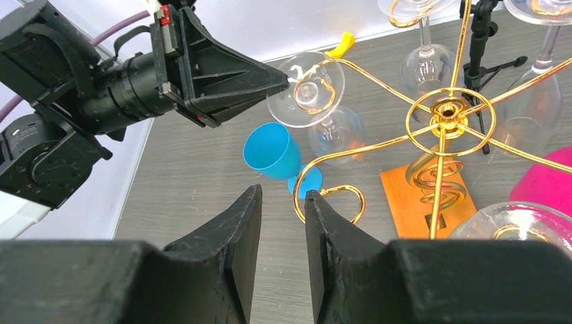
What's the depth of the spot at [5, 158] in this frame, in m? About 0.251 meters from the camera.
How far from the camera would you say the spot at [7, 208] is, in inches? Maybe 9.9 inches.
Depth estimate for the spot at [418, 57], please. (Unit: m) Looks like 0.311 meters.
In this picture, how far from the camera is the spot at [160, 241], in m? Around 0.701 meters.
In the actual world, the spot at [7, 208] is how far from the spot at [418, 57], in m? Just about 0.418 meters.
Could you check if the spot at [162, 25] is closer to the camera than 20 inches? yes
